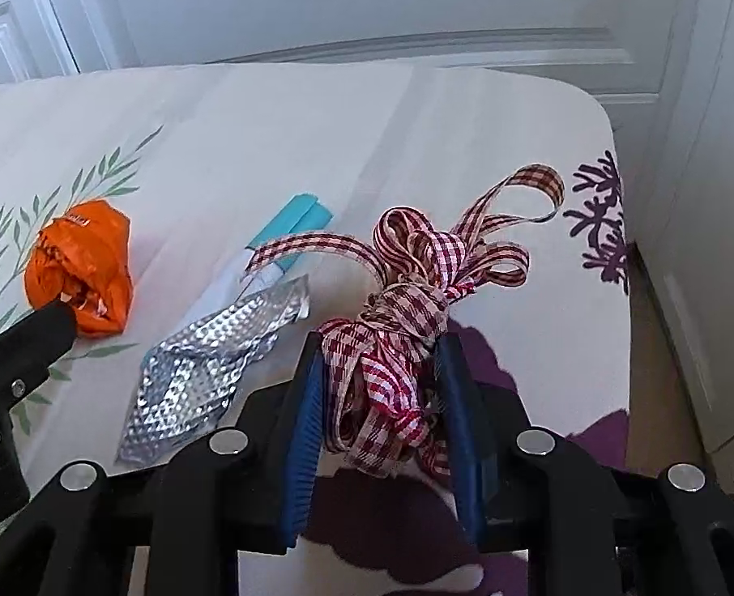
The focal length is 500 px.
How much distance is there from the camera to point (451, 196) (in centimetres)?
19.6

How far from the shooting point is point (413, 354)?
0.117 m

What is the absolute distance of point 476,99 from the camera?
237 mm

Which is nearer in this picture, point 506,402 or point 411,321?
point 506,402

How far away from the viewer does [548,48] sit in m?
0.510

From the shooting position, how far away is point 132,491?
7.4 centimetres

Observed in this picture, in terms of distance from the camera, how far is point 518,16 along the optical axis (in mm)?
477

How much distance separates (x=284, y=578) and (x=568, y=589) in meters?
0.091

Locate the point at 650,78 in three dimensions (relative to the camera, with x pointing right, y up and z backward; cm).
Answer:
(37.6, 27.8, -53.3)

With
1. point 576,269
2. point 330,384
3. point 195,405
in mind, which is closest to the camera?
point 330,384

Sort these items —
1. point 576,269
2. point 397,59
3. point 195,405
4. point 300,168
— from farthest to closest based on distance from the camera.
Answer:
1. point 397,59
2. point 300,168
3. point 576,269
4. point 195,405

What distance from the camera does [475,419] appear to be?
86 millimetres

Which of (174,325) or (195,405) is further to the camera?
(174,325)

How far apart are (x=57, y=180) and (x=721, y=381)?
739mm

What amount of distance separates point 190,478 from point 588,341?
125 mm

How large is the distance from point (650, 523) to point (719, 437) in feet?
2.189

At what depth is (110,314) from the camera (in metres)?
0.170

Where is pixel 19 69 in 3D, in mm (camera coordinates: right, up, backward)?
(-475, 284, -498)

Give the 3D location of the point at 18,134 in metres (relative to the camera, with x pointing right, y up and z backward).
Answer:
(-0.266, 0.111, -0.295)

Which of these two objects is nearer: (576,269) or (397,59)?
(576,269)

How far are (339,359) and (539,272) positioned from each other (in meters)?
0.089

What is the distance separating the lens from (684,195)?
1.942ft

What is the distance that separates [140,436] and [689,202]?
69.8 cm
